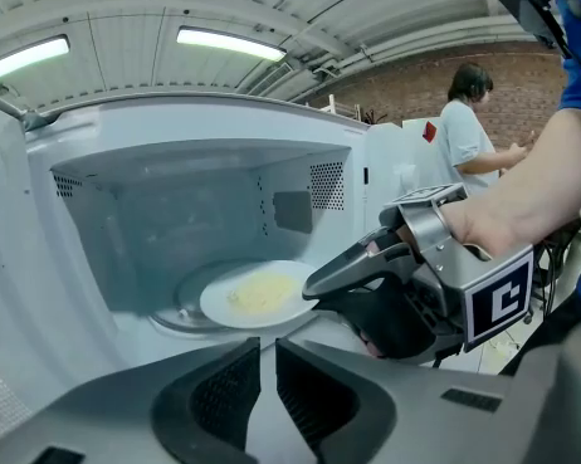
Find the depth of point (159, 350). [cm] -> 14.3 cm
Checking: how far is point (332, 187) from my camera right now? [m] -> 0.261 m
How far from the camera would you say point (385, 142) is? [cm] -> 23.1 cm
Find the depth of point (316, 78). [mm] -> 2549 mm
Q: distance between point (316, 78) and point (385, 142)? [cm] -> 325.5 cm
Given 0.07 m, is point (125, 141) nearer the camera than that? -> Nope
